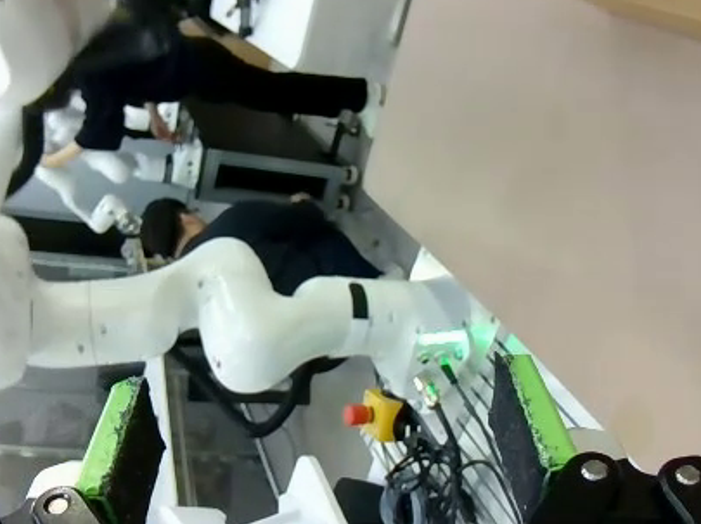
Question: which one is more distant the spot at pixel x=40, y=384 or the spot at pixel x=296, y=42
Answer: the spot at pixel x=40, y=384

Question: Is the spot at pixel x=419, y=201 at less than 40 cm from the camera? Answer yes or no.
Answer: no

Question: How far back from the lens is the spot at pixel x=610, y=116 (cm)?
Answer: around 53 cm

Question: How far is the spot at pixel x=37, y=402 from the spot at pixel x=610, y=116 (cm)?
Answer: around 399 cm

